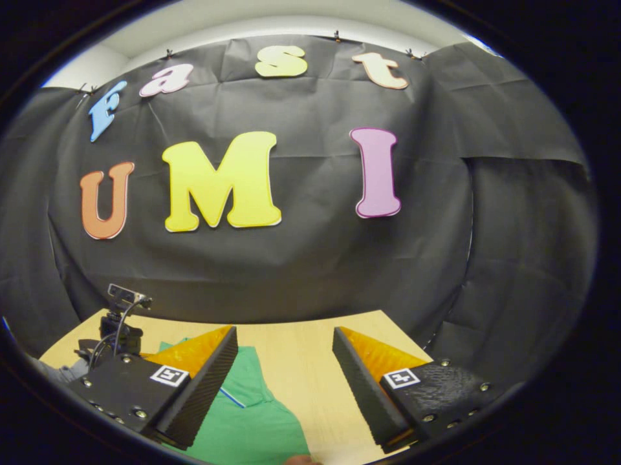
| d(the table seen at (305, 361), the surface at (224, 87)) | 98.1 cm |
